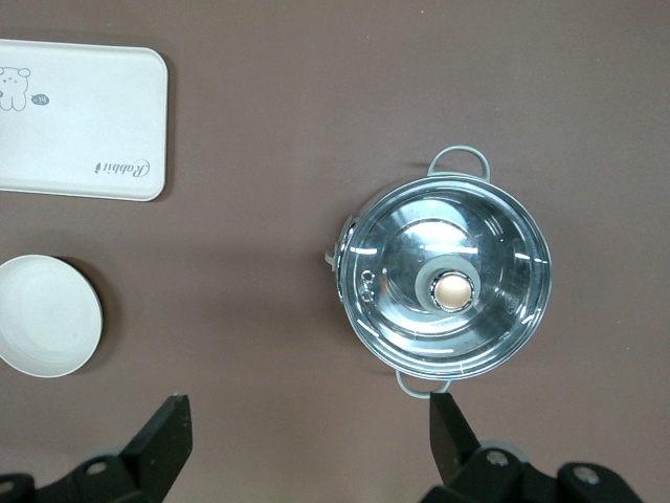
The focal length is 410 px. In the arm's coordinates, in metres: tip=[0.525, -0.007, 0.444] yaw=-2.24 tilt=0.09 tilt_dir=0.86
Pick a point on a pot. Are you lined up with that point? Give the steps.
Pot: at (441, 264)
Spot straight below the gripper: (351, 272)
Error right in the image ≈ 0.098 m
Error up in the image ≈ 0.015 m
Image right, in the arm's axes = (cos(yaw), sin(yaw)) = (cos(-2.24), sin(-2.24)) = (-0.620, -0.784)
Image up, in the arm's axes = (-sin(yaw), cos(yaw)) = (0.784, -0.620)
Move = error right · image right + error up · image up = 0.098 · (-0.620, -0.784) + 0.015 · (0.784, -0.620) = (-0.049, -0.086) m
New position = tip + move = (0.525, -0.007) + (-0.049, -0.086) = (0.476, -0.093) m
Distance to move = √((-0.049)² + (-0.086)²) = 0.099 m
Lined up (within 0.02 m)? 0.099 ≥ 0.02, so no
